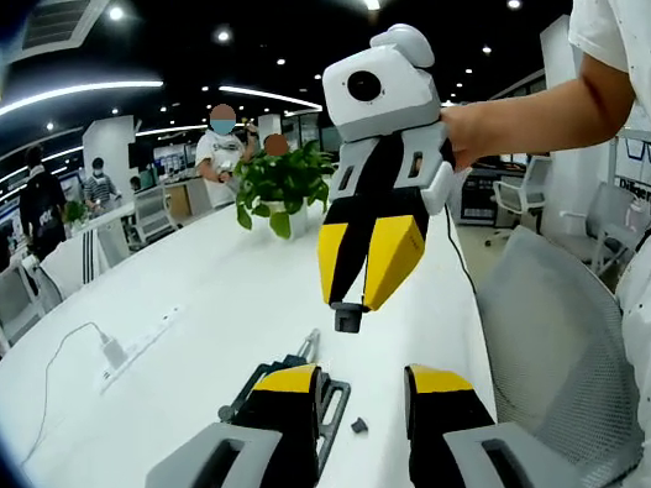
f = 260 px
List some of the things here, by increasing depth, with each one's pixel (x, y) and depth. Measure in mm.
1. small dark plastic piece: [347, 316]; 124 mm
2. green potted plant: [281, 189]; 714 mm
3. grey mesh chair: [525, 195]; 1878 mm
4. grey mesh chair: [155, 221]; 2417 mm

